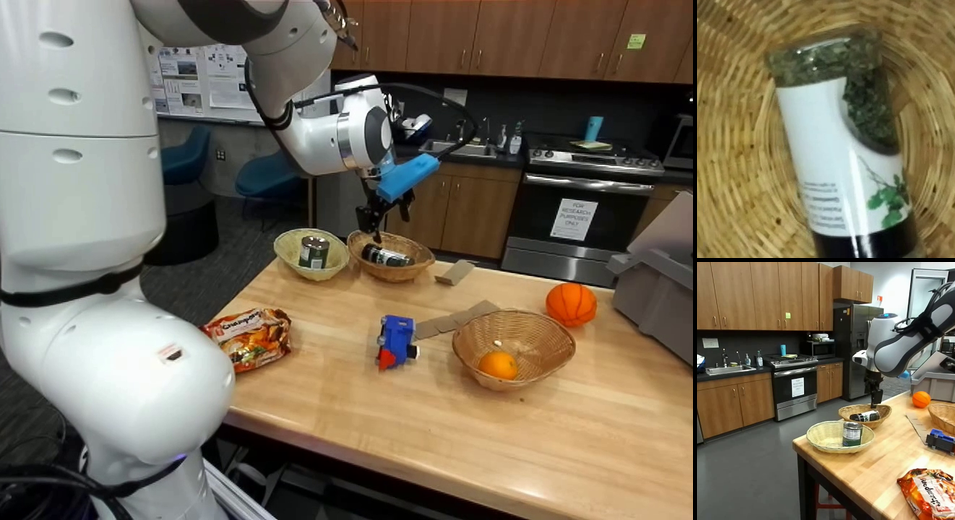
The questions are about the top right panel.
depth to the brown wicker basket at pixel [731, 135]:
0.268 metres
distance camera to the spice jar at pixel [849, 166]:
0.219 metres
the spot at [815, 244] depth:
0.239 metres
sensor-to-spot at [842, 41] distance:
0.210 metres
